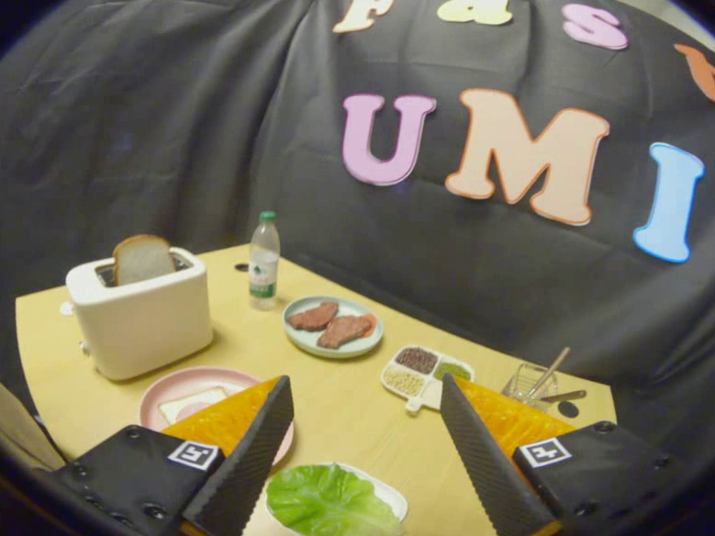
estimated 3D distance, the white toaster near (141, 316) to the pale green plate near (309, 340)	32 cm
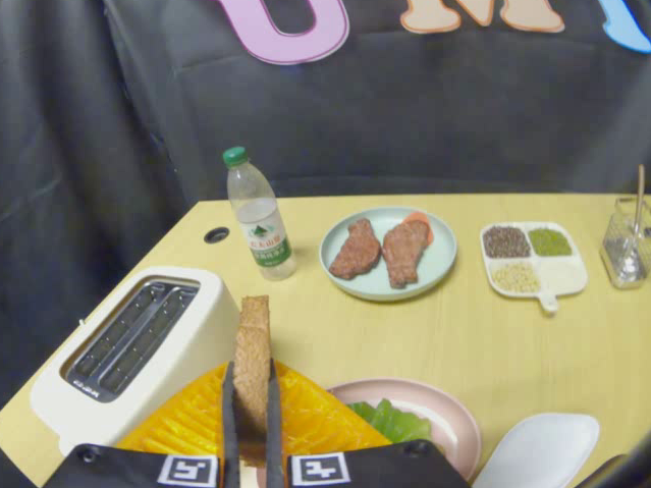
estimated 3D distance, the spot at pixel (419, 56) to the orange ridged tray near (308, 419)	64 cm
